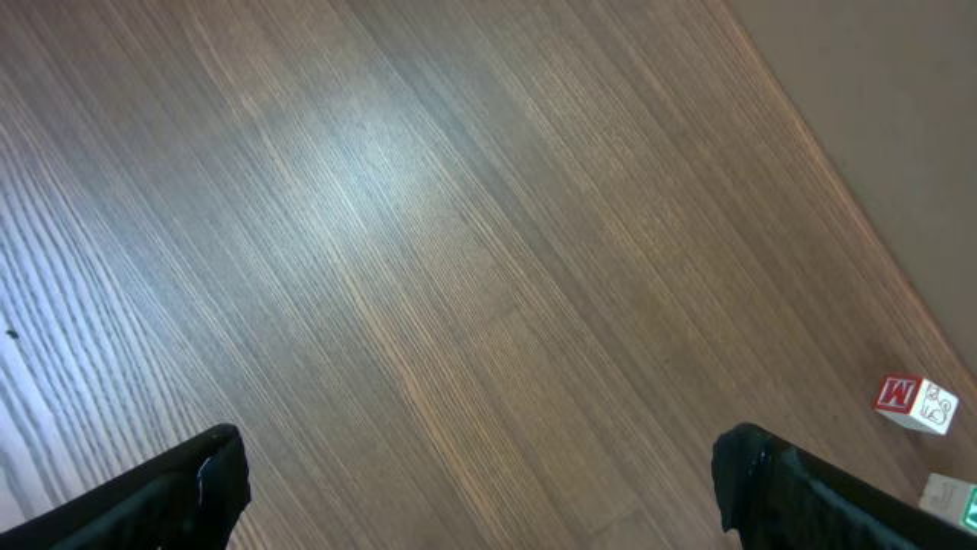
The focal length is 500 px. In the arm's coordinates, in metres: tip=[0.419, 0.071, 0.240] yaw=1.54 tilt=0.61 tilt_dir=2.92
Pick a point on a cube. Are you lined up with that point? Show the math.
Cube: at (913, 402)
Going straight down, the gripper lands at: (441, 377)
Gap right in the image ≈ 0.333 m
Gap up in the image ≈ -0.016 m
Image right, in the arm's axes = (cos(yaw), sin(yaw)) = (cos(1.54), sin(1.54)) = (0.031, 1.000)
Image up, in the arm's axes = (-sin(yaw), cos(yaw)) = (-1.000, 0.031)
Move = gap right × image right + gap up × image up = 0.333 × (0.031, 1.000) + (-0.016) × (-1.000, 0.031) = (0.026, 0.333) m
Goal = tip + move = (0.419, 0.071) + (0.026, 0.333) = (0.445, 0.404) m
Distance to move = √(0.026² + 0.333²) = 0.334 m
Lined up (within 0.02 m)? 0.334 ≥ 0.02, so no
